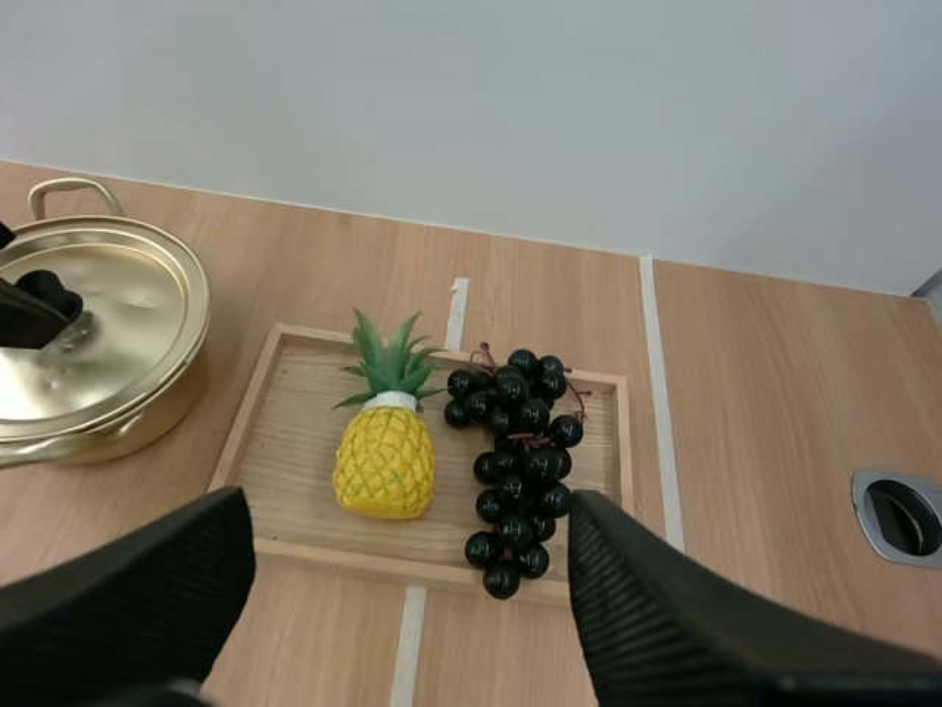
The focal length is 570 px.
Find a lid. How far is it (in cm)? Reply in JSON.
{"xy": [139, 280], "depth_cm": 35.9}
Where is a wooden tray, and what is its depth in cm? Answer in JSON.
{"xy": [286, 433], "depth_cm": 38.1}
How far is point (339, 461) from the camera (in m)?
0.329
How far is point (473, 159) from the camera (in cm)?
45.7
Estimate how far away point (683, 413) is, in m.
0.434
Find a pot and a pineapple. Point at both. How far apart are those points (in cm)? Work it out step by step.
Pot: at (106, 308), depth ≈ 34.2 cm
Pineapple: at (384, 475), depth ≈ 31.4 cm
Difference in the image plane ≈ 19.7 cm
Depth difference = 34.2 - 31.4 = 2.8 cm
Distance = √(difference in the image plane² + depth difference²) = √(19.7² + 2.8²) = 19.9 cm
